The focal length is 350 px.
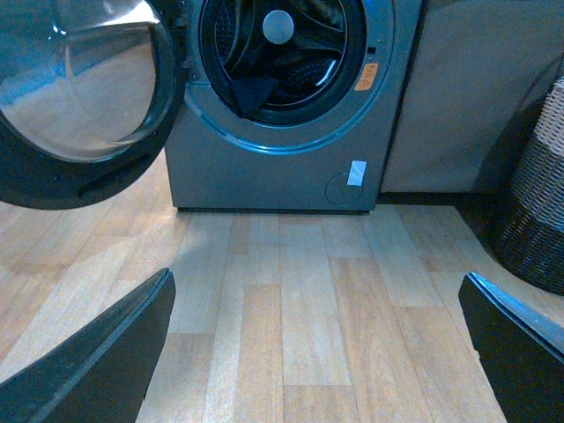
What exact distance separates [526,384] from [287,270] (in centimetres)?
85.1

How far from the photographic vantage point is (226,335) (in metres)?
0.747

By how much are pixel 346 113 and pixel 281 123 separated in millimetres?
176

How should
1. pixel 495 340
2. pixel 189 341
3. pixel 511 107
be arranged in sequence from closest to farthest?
pixel 495 340 → pixel 189 341 → pixel 511 107

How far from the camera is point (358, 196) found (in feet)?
3.575

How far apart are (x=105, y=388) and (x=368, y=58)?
916 mm

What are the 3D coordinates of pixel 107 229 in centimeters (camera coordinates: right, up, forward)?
(-50.8, -3.8, 101.8)

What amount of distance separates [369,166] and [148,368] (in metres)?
0.997

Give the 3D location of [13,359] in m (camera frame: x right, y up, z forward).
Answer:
(-0.524, -0.280, 0.681)

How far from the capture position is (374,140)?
0.972 metres

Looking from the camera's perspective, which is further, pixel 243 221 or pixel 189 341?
pixel 243 221

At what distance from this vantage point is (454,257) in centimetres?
99.8

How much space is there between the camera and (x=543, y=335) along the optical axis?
0.245 feet

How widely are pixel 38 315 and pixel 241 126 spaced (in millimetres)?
653

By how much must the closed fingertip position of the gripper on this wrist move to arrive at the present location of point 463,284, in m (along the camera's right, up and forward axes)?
(0.043, -0.001, 0.000)

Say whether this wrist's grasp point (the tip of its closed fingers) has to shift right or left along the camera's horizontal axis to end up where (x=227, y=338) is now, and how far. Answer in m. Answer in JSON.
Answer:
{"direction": "left", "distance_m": 0.123}

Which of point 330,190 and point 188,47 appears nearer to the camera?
point 188,47

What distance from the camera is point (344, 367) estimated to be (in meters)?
0.697

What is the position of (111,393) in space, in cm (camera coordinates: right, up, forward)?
(-3.5, -3.7, 7.3)

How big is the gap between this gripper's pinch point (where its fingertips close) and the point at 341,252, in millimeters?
905

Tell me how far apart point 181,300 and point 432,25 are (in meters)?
0.881

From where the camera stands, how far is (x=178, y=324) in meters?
0.763

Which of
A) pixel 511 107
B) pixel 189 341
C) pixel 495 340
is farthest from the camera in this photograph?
pixel 511 107

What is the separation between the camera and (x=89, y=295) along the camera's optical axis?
81.4 centimetres

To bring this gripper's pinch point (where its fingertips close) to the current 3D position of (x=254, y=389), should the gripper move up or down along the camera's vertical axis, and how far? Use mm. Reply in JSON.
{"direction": "down", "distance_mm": 302}

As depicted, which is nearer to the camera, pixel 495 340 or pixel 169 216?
pixel 495 340

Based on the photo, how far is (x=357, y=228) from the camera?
108.6 centimetres
